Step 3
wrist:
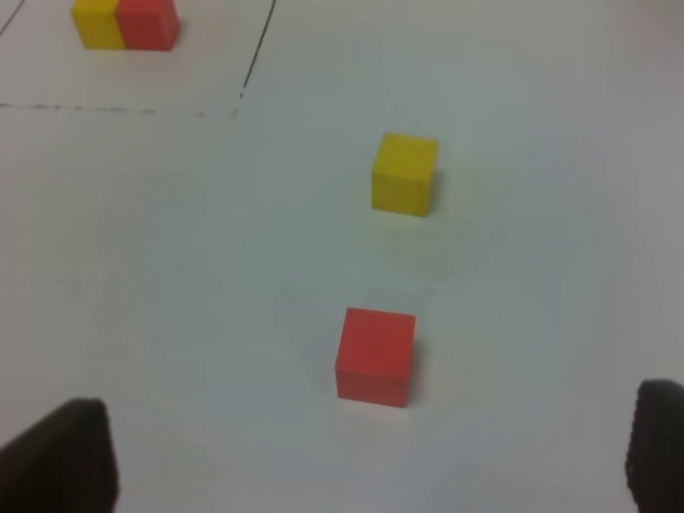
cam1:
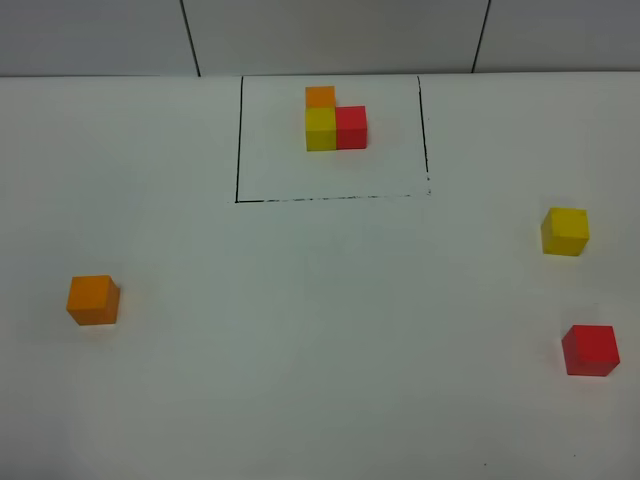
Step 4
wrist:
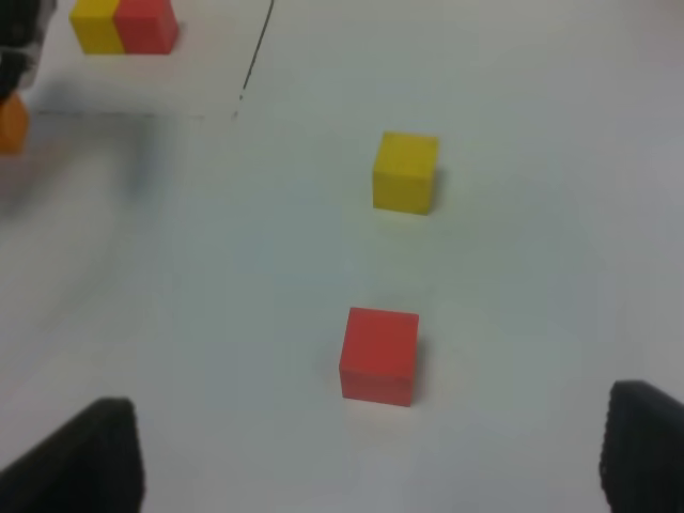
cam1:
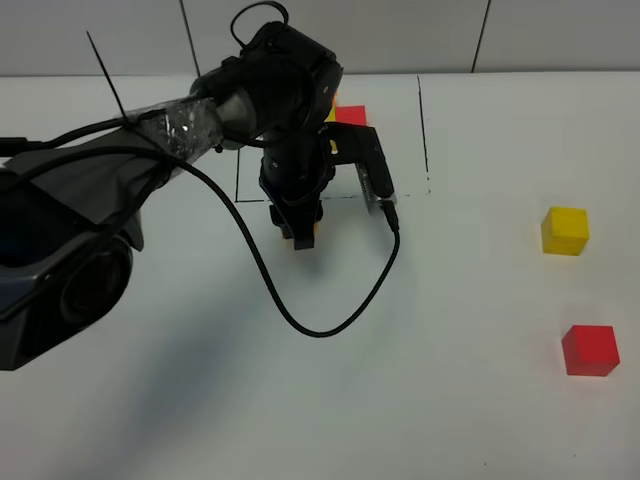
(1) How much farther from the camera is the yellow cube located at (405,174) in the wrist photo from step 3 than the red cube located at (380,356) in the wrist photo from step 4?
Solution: 8.3 cm
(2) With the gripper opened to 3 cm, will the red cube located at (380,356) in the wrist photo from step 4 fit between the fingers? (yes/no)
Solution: no
